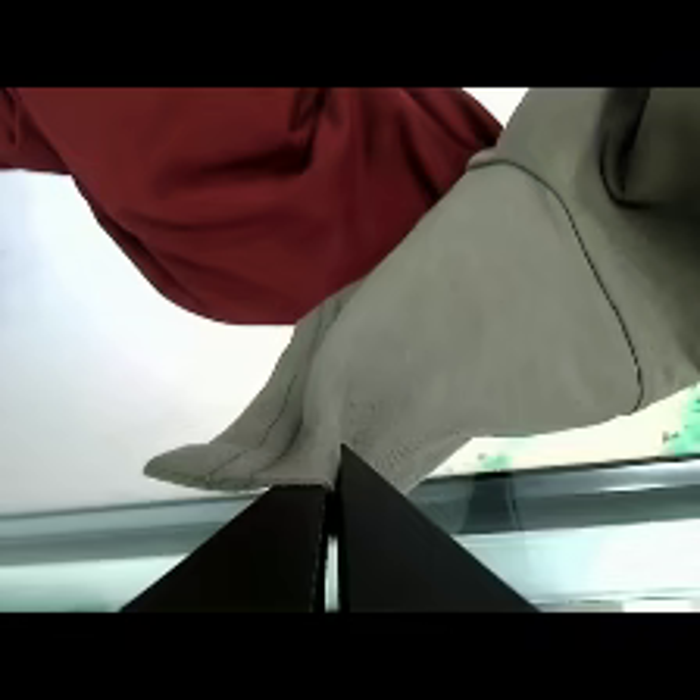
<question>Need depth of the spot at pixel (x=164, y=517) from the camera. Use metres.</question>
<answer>Measured from the camera, the spot at pixel (x=164, y=517) is 0.45 metres away.</answer>
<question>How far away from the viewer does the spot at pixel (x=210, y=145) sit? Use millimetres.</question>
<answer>The range from the camera to the spot at pixel (x=210, y=145) is 325 millimetres.</answer>
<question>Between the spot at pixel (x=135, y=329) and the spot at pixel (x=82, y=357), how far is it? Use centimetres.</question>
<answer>Taking depth into account, the spot at pixel (x=82, y=357) and the spot at pixel (x=135, y=329) are 4 centimetres apart.</answer>
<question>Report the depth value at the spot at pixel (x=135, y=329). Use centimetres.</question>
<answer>Along the camera's viewing axis, the spot at pixel (x=135, y=329) is 42 centimetres out.</answer>
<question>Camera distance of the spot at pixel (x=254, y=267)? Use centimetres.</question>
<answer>The spot at pixel (x=254, y=267) has a depth from the camera of 35 centimetres.</answer>
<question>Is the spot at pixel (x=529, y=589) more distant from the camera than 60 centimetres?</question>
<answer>nope</answer>
